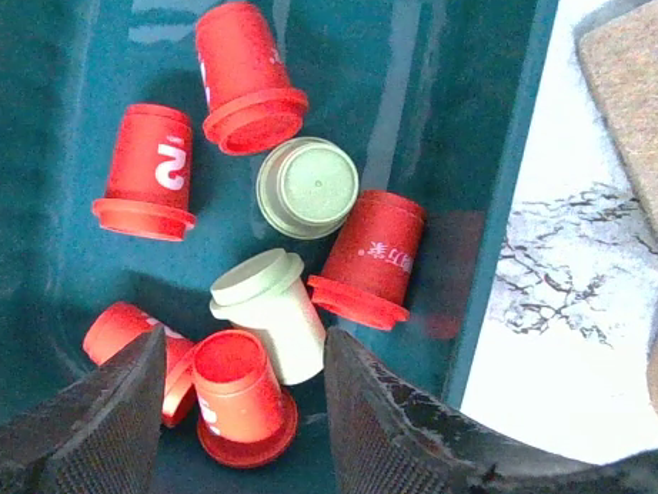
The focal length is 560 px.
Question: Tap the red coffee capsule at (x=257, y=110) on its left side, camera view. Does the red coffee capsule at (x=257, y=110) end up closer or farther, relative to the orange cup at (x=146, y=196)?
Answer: Farther

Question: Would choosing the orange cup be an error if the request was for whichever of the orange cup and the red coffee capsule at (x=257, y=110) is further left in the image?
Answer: No

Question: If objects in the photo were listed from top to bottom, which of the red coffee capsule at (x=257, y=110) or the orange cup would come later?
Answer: The orange cup

